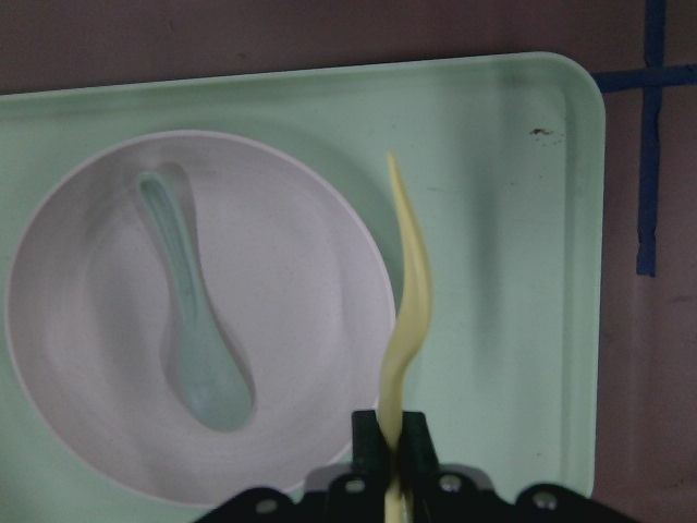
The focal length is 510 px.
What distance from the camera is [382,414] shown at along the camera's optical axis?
0.152 m

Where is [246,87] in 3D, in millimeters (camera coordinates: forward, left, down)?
(258, 53, -90)

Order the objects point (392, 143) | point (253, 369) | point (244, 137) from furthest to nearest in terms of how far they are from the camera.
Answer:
point (253, 369) → point (392, 143) → point (244, 137)

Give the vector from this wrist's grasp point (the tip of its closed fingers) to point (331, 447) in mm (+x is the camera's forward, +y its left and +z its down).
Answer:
(133, 23, 49)

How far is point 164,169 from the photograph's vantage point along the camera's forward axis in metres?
0.260

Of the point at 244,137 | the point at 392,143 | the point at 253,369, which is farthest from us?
the point at 253,369

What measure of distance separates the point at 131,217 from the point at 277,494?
0.664ft

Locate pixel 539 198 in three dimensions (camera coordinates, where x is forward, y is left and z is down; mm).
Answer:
(269, -101, -34)

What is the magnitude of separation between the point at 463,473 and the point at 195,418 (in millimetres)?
213

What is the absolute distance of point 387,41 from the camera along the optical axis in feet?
0.836

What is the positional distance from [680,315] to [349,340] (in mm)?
186

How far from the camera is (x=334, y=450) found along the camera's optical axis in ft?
0.961

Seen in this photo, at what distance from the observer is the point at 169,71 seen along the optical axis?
25.8 cm

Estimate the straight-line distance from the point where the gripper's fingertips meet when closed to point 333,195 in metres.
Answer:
0.124

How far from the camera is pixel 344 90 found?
0.259 meters

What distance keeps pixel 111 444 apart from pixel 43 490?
0.208 ft

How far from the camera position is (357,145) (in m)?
0.264

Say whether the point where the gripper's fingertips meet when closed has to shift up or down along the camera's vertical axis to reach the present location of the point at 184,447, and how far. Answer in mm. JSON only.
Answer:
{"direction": "down", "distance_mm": 50}

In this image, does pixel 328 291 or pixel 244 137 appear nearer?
pixel 244 137

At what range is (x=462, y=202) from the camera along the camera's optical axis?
270 mm

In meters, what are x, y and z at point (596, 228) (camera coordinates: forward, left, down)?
(0.269, -0.131, -0.019)

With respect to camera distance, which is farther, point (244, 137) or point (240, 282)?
point (240, 282)

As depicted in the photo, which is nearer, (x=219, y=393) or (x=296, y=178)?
(x=296, y=178)

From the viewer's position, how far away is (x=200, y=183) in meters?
0.265

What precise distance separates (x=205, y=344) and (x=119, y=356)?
0.049 m

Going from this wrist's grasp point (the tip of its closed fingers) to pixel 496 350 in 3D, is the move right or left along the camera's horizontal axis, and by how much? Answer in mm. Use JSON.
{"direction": "right", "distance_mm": 70}

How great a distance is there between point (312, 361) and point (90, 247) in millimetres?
134
